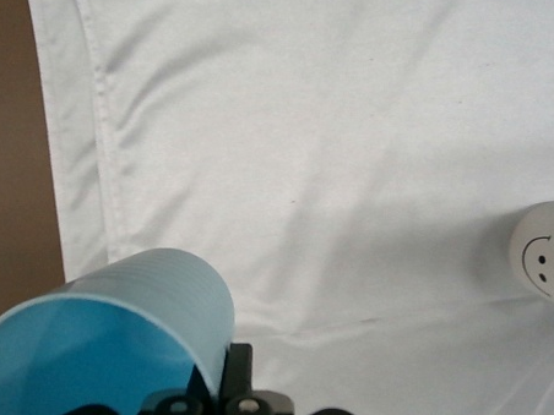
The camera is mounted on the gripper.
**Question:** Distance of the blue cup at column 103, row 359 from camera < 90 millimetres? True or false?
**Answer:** false

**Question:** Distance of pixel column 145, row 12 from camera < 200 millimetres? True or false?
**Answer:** false

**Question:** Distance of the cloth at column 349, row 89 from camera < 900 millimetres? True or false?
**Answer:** true

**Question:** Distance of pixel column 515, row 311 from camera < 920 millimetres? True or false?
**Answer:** true

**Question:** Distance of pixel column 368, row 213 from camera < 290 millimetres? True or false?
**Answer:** false

